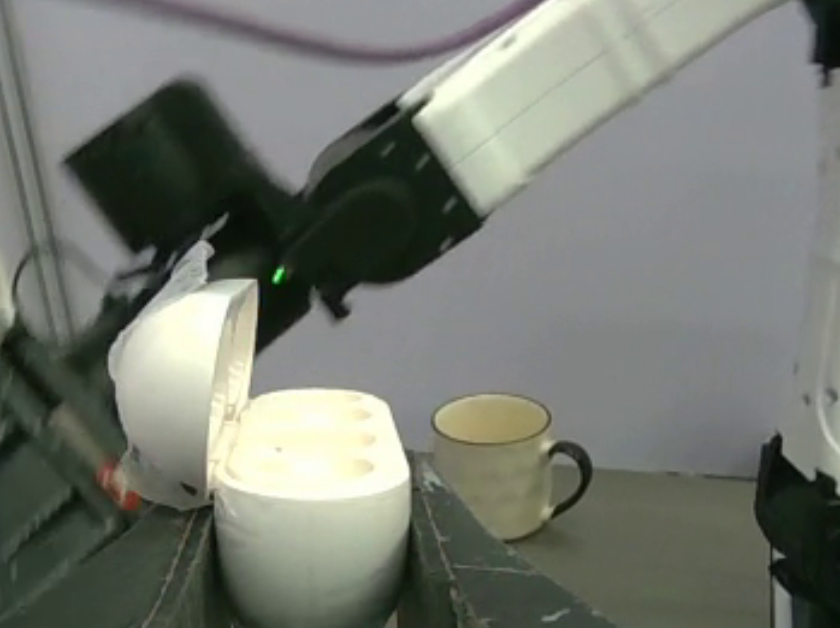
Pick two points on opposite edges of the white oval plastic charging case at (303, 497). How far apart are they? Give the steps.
Real size ≈ 4.7 cm
Opposite edges: (182, 297), (382, 626)
Apparent size = sqrt((382 - 182)^2 + (626 - 297)^2) = 385 px
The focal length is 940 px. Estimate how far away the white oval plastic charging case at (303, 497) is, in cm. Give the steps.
Distance from the camera = focal length * real size / apparent size = 940 * 4.7 / 385 = 11.5 cm
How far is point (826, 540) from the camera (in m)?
0.44
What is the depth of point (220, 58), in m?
0.88
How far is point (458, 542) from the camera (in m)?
0.11
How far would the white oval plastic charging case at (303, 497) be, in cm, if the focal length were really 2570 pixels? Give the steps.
Distance from the camera = focal length * real size / apparent size = 2570 * 4.7 / 385 = 31.4 cm
